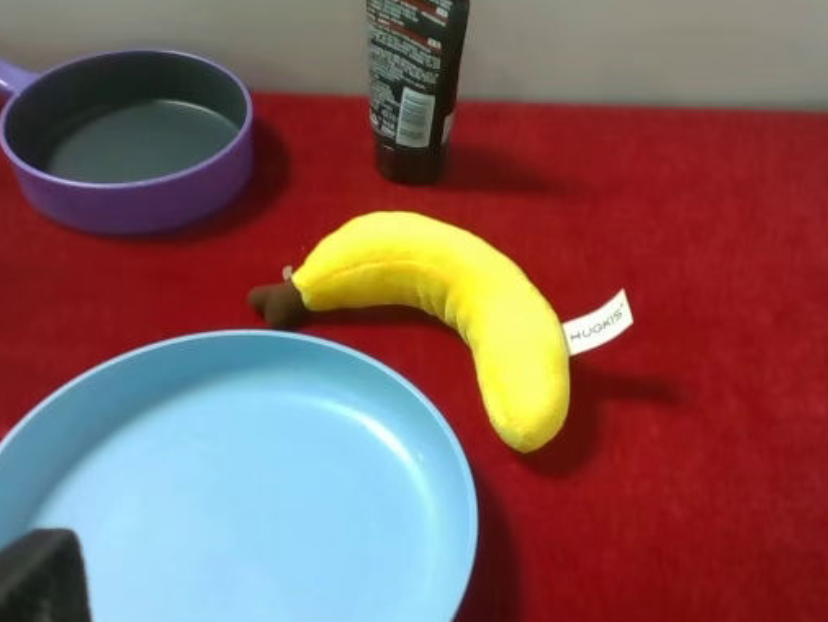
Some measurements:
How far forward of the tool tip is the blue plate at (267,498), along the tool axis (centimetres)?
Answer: 28.9
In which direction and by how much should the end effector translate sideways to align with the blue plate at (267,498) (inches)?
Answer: left: 2.8
